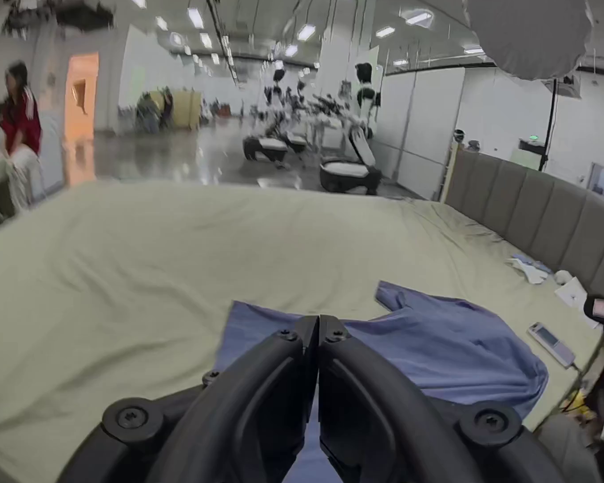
**Question:** The point at <215, 210> and the point at <431, 78>: which is further from the camera? Answer in JSON.
**Answer:** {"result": "point at <431, 78>"}

**Question:** Of the point at <465, 35> and the point at <349, 106>, which one is farther from the camera? Answer in JSON.
**Answer:** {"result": "point at <465, 35>"}

**Question:** I need to know: is the point at <478, 27> over 0.5 meters from the camera? Answer in JSON.
**Answer:** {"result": true}

**Question:** Taking the point at <149, 338> as the closer one, how much farther is the point at <486, 210>? I need it in meters. Answer in JSON.
**Answer:** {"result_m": 0.697}

